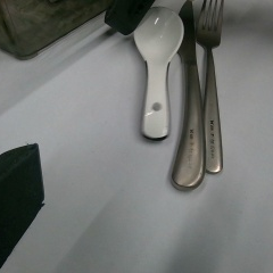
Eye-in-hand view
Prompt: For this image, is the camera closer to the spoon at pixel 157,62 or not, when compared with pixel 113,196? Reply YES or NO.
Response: NO.

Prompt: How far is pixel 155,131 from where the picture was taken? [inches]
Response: 6.3 inches.

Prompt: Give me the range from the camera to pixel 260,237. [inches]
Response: 4.9 inches.

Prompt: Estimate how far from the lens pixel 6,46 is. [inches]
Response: 7.6 inches.

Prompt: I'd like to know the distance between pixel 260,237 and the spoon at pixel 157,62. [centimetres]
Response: 13.8 centimetres.

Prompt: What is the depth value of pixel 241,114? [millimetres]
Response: 176 millimetres.

